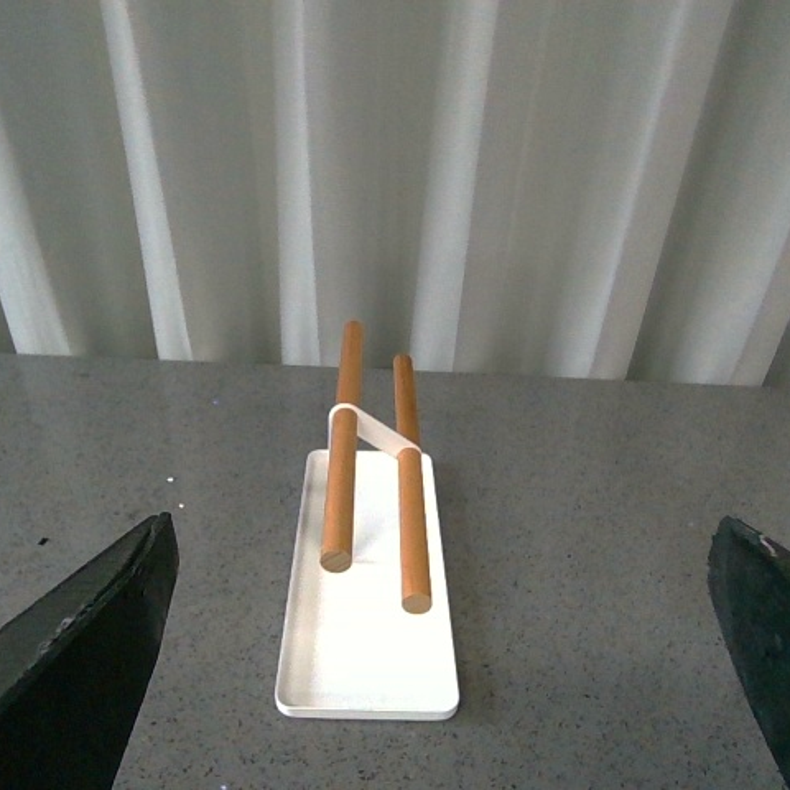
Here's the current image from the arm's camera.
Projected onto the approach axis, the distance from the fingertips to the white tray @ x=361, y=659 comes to 0.20m.
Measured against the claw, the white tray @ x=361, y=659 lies left.
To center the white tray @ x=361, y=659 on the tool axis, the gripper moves 0.02m to the left and 0.27m down.
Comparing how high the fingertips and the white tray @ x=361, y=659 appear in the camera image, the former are higher.
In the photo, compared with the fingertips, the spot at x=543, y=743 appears lower.
